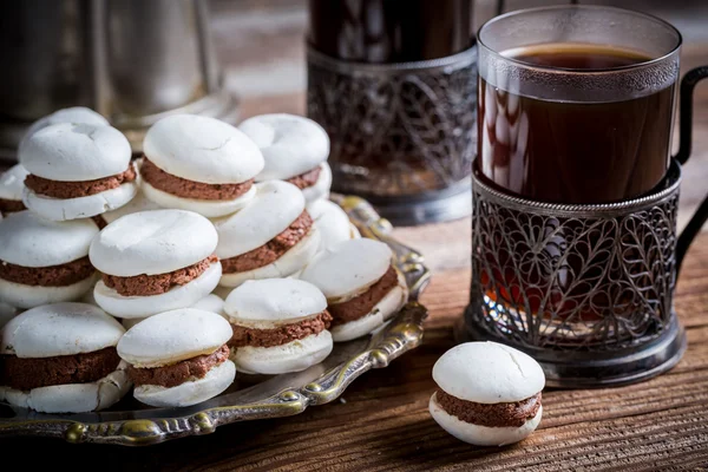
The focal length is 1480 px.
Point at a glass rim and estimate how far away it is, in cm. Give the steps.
Position in the image: (581, 7)
Opposite edges: (477, 35), (682, 40)
Size in the image = sqrt((682 - 477)**2 + (40 - 35)**2) = 205 px
Actual size ~ 7.3 cm
Distance = focal length * actual size / size in the image = 1480 * 7.3 / 205 = 52.7 cm
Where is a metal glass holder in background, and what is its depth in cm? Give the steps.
Position in the image: (399, 131)
Opposite edges: (312, 48), (470, 211)
Size in the image = sqrt((470 - 312)**2 + (211 - 48)**2) = 227 px
Actual size ~ 10.3 cm
Distance = focal length * actual size / size in the image = 1480 * 10.3 / 227 = 67.2 cm
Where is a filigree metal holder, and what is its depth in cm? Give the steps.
Position in the image: (578, 284)
Opposite edges: (472, 251), (675, 315)
Size in the image = sqrt((675 - 472)**2 + (315 - 251)**2) = 213 px
Actual size ~ 7.6 cm
Distance = focal length * actual size / size in the image = 1480 * 7.6 / 213 = 52.8 cm
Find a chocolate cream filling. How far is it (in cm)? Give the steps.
Position in the image: (157, 280)
Opposite edges: (106, 286), (217, 261)
Size in the image = sqrt((217 - 106)**2 + (286 - 261)**2) = 114 px
Actual size ~ 3.9 cm
Distance = focal length * actual size / size in the image = 1480 * 3.9 / 114 = 50.6 cm
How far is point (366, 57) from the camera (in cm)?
65.7
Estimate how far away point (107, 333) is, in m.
0.501
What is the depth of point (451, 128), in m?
0.671
